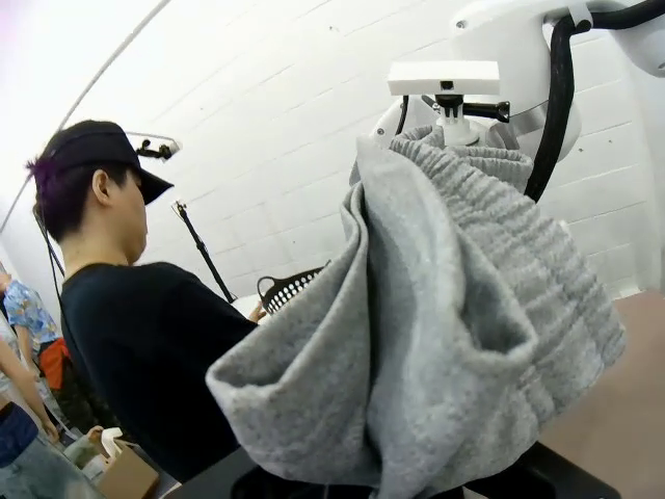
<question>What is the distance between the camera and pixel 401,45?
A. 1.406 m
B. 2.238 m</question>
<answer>A. 1.406 m</answer>
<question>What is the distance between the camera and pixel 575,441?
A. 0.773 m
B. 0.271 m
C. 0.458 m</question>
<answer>C. 0.458 m</answer>
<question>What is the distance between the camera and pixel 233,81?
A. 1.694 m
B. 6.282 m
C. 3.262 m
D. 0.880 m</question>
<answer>A. 1.694 m</answer>
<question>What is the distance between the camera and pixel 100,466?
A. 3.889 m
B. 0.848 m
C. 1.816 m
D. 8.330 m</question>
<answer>C. 1.816 m</answer>
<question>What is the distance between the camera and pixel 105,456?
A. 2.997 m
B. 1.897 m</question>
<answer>B. 1.897 m</answer>
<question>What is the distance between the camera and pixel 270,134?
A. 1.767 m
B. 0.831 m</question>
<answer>A. 1.767 m</answer>
